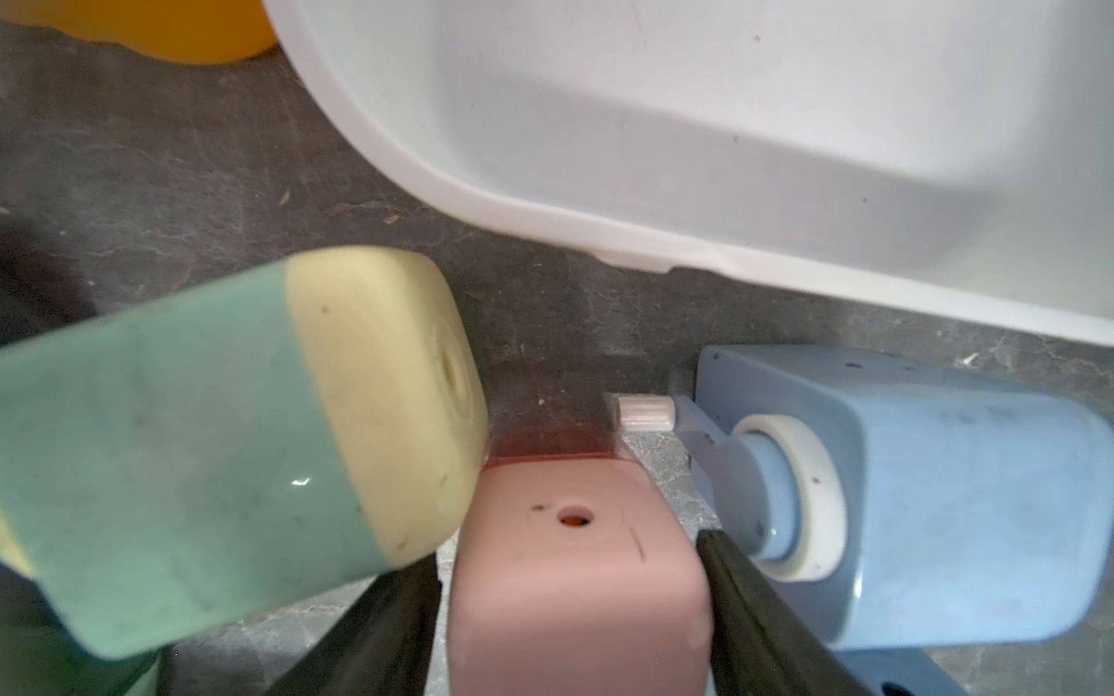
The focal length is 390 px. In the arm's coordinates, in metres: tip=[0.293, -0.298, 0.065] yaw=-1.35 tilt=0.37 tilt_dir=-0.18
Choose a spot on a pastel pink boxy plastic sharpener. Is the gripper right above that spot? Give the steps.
Pastel pink boxy plastic sharpener: pixel (572, 603)
Spot straight below the gripper: (561, 557)
Error right in the image ≈ -0.001 m
Error up in the image ≈ 0.008 m (measured in the arm's xy plane; from this camera angle, the point appears below the landing spot)
Image right, in the arm's axes = (cos(yaw), sin(yaw)) = (cos(-1.35), sin(-1.35)) = (0.219, -0.976)
Image up, in the arm's axes = (-sin(yaw), cos(yaw)) = (0.976, 0.219)
Move = error right · image right + error up · image up = -0.001 · (0.219, -0.976) + 0.008 · (0.976, 0.219) = (0.008, 0.003) m
New position = tip + move = (0.293, -0.298) + (0.008, 0.003) = (0.301, -0.295) m
Distance to move = √(0.008² + 0.003²) = 0.009 m
Lined up (within 0.02 m)? 0.009 < 0.02, so yes
